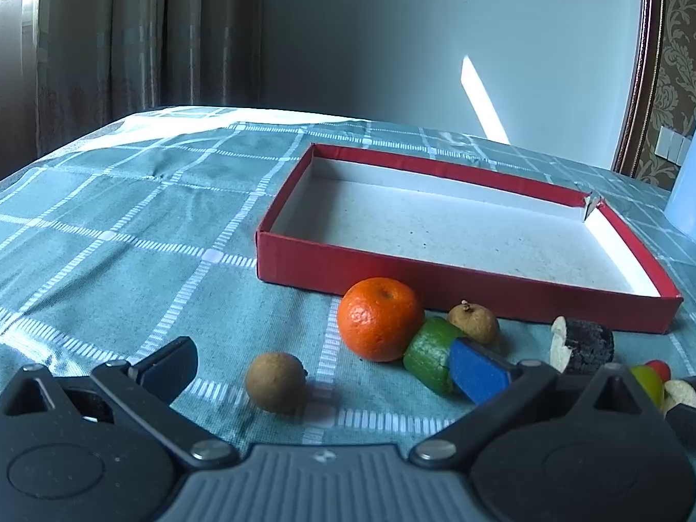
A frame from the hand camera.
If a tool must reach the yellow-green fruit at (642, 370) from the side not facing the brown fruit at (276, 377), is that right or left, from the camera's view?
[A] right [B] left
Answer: A
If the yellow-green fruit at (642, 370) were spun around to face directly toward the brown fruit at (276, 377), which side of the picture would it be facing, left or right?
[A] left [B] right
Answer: A
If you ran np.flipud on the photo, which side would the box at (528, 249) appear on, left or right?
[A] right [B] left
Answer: A
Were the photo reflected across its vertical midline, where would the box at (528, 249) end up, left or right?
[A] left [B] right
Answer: A
